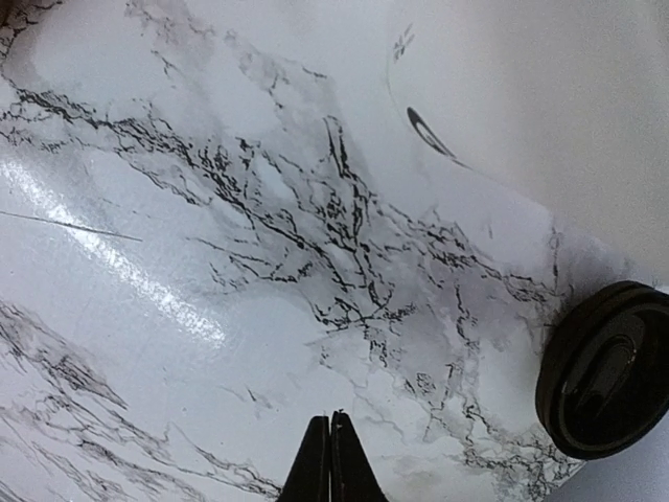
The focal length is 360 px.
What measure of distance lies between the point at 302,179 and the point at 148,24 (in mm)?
79

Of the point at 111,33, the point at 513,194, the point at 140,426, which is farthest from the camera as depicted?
the point at 140,426

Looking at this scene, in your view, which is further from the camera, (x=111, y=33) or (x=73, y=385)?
(x=73, y=385)

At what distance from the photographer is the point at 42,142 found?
10.5 centimetres

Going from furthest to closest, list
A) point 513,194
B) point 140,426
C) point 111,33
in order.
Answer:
point 140,426 → point 513,194 → point 111,33

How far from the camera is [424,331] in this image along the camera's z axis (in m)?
0.140

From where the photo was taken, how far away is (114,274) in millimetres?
124

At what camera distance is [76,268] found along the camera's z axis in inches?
4.78

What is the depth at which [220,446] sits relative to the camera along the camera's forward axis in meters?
0.153

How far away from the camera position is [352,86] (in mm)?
110

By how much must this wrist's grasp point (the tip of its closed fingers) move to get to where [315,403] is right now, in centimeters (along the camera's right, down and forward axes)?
(-0.6, 1.6, 5.4)

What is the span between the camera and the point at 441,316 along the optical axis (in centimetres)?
13.9

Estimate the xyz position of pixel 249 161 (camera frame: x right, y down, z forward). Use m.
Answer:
(-0.025, -0.029, 0.116)

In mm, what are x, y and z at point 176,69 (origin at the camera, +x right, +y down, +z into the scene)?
(-50, -60, 104)

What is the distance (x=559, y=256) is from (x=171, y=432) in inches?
7.79

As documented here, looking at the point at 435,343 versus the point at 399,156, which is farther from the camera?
the point at 435,343

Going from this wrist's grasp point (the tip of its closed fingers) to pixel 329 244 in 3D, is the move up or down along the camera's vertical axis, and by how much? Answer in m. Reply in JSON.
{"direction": "up", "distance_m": 0.053}

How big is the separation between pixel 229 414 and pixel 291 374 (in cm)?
3.7

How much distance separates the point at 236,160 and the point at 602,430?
0.214 metres

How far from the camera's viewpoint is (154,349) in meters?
0.135

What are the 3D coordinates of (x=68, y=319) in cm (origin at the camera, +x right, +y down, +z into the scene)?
(-11.2, 3.1, 12.8)

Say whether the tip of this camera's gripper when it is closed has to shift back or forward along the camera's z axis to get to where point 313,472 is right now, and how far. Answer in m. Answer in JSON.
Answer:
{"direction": "back", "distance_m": 0.028}

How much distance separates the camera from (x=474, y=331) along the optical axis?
0.143 m

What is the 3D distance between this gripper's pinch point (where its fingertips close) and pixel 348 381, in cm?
5.3

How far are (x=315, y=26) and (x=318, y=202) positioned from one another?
0.197 feet

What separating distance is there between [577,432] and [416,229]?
134 mm

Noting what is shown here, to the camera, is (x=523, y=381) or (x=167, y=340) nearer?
(x=167, y=340)
